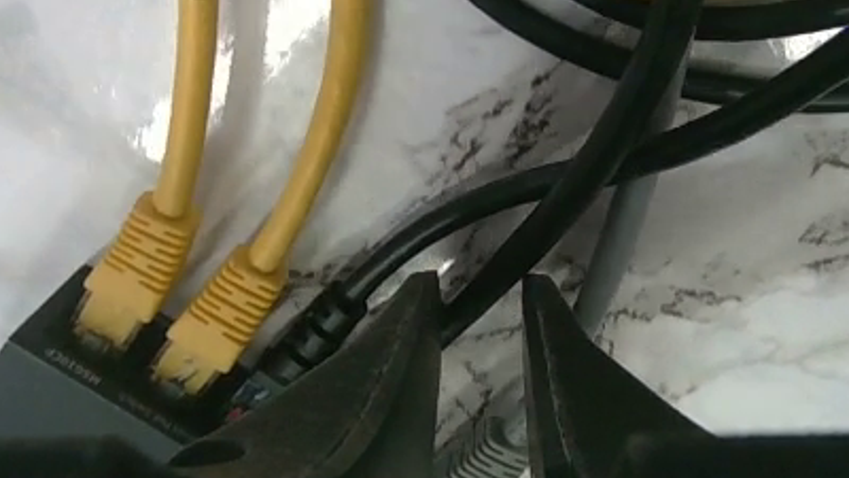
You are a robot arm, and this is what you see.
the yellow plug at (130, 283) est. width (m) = 0.013
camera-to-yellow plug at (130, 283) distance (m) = 0.154
